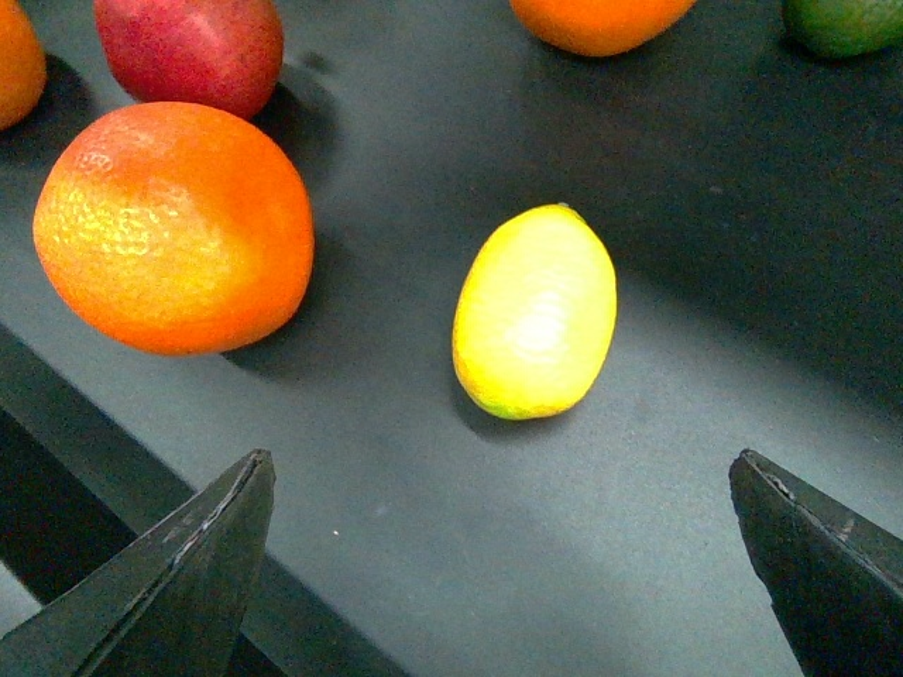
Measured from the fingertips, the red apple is twenty-three centimetres away.
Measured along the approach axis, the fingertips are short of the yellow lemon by nine centimetres.
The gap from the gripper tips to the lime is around twenty-six centimetres.
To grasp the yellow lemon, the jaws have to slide right.
